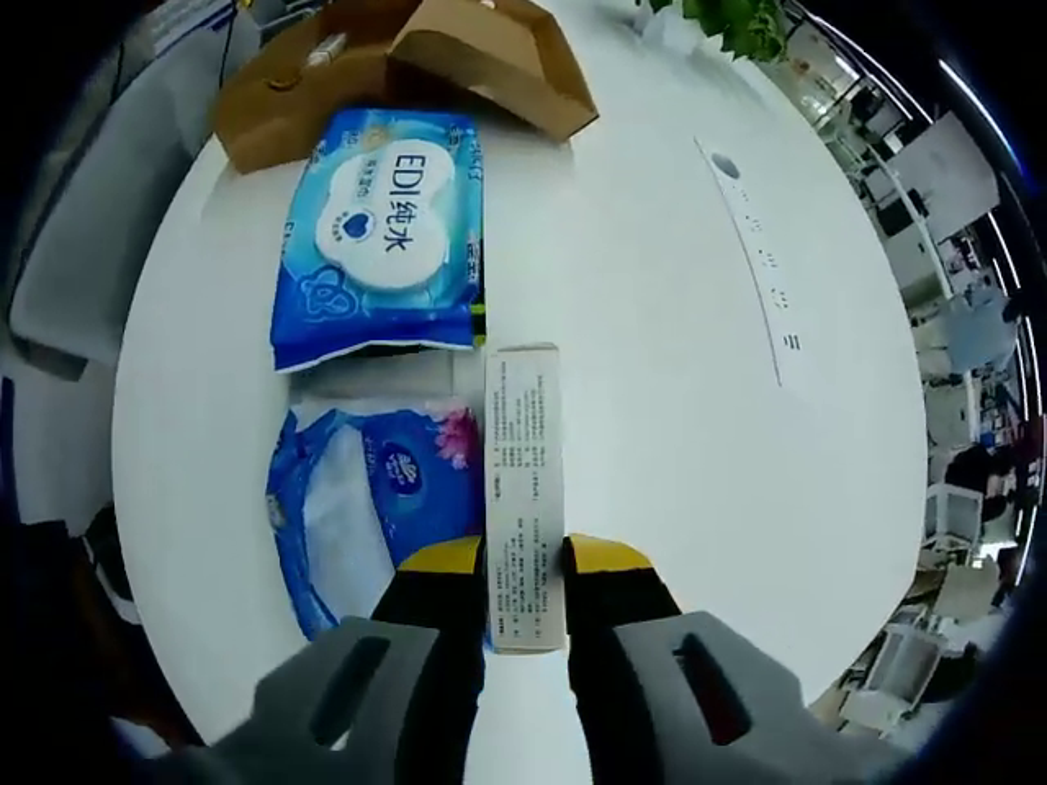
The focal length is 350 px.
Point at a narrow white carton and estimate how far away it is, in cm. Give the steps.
Pixel: (525, 475)
Edges: (486, 499), (563, 498)
Size in the image = sqrt((563 - 486)^2 + (499 - 498)^2) = 77 px
Actual size ≈ 2.8 cm
Distance from the camera = focal length * actual size / size in the image = 350 * 2.8 / 77 = 12.7 cm
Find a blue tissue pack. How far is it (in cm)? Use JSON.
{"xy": [350, 507], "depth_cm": 11.0}
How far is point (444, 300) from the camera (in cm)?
15.6
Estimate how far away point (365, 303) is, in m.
0.148
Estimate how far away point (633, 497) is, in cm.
19.0
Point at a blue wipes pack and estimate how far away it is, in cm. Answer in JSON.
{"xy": [385, 231], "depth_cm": 15.5}
